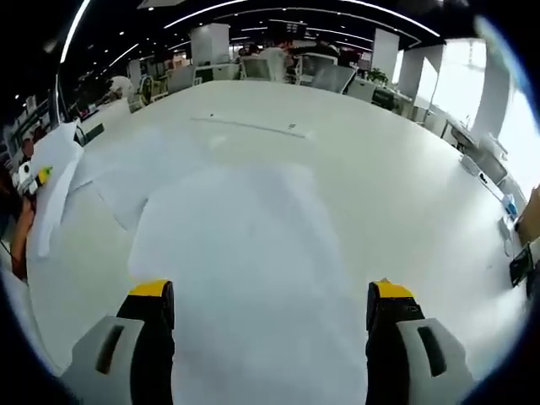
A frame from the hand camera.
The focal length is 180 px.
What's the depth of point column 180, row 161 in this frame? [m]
0.243 m.

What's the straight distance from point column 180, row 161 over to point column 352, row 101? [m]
I get 0.690 m.

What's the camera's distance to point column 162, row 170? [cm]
22.8 cm.

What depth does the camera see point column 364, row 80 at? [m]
2.014 m or so.

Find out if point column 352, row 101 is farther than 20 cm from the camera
Yes.

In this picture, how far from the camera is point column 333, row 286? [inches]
Approximately 5.1 in.

